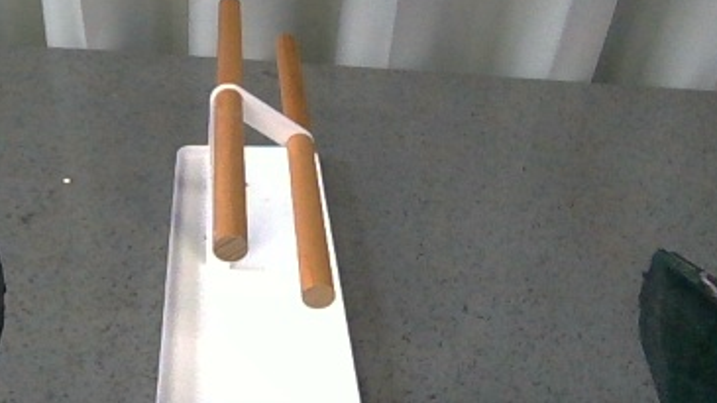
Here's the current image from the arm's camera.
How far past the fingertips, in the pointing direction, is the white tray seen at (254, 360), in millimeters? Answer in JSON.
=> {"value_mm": 233}
